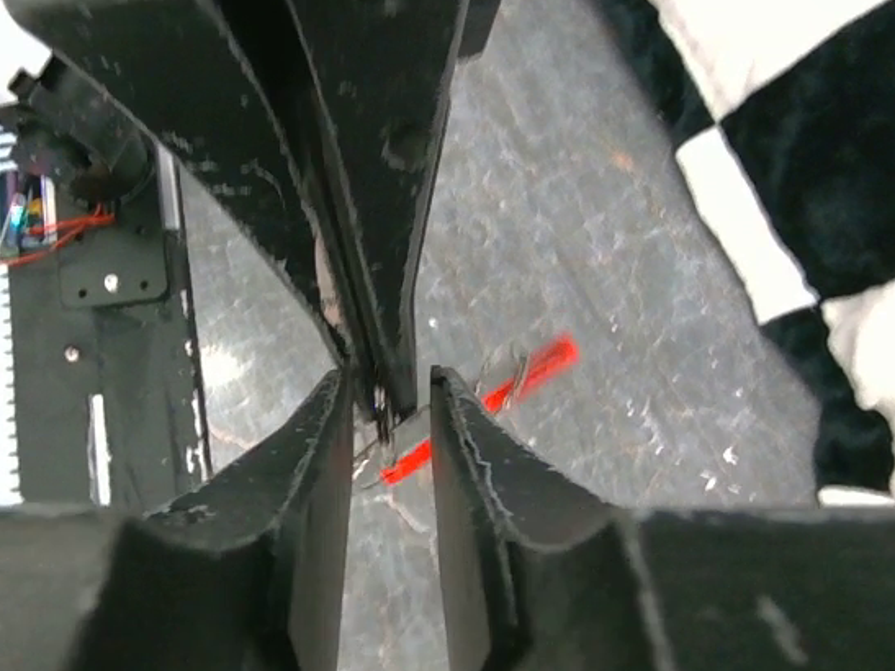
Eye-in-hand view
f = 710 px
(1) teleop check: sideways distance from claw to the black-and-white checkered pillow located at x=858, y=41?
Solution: Right by 27.0 cm.
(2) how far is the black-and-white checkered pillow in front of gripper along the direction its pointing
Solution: 29.5 cm.
